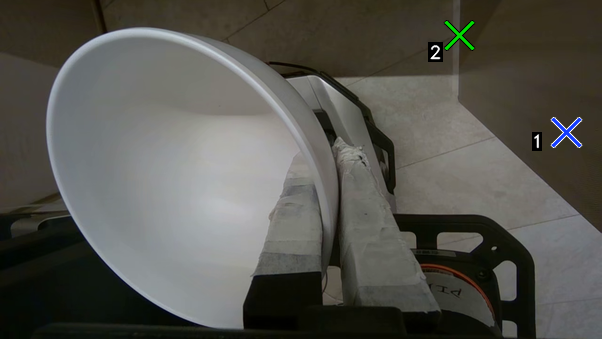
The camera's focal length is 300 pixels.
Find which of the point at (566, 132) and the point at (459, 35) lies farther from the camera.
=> the point at (459, 35)
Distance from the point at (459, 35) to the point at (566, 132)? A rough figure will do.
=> 0.69 m
